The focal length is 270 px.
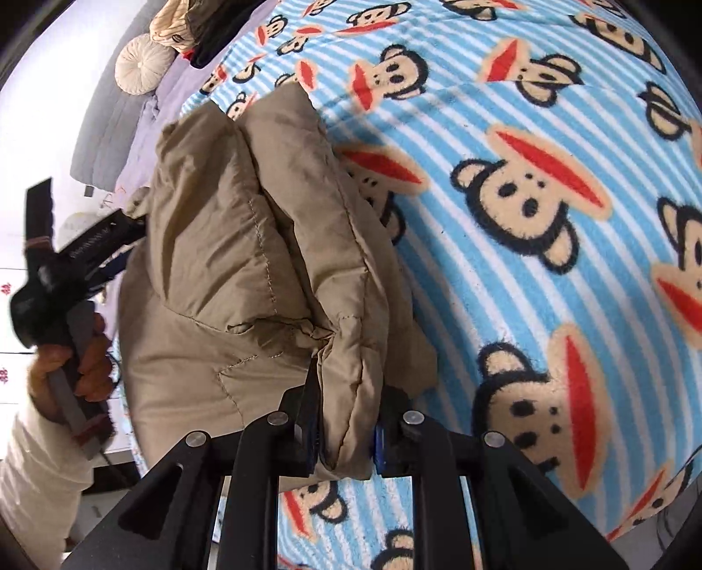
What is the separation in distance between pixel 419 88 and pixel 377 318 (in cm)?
17.6

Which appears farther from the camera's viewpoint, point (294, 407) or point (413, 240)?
point (413, 240)

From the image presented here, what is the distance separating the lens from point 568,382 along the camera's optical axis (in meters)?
0.094

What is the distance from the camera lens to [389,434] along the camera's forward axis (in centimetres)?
7.1

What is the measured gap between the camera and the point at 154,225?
143 millimetres

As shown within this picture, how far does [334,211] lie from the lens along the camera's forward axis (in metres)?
0.108

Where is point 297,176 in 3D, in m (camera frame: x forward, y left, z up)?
(0.118, 0.022, 0.058)

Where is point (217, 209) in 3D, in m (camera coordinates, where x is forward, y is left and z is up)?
(0.132, 0.070, 0.050)

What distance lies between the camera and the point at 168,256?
0.469 feet

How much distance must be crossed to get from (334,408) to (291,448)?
0.019 m

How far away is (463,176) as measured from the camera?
13.4 centimetres

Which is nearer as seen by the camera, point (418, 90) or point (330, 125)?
point (418, 90)

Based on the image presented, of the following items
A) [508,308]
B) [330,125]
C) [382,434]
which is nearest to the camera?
[382,434]

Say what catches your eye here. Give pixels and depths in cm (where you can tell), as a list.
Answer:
- jacket (228, 228): 12.7 cm
- round cream cushion (140, 63)
- blanket (548, 197): 10.5 cm

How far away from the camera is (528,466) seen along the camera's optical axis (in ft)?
0.162

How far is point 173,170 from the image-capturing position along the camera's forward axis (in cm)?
13.0

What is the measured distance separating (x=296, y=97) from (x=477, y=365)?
19.5 cm

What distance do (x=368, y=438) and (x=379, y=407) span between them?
11 mm
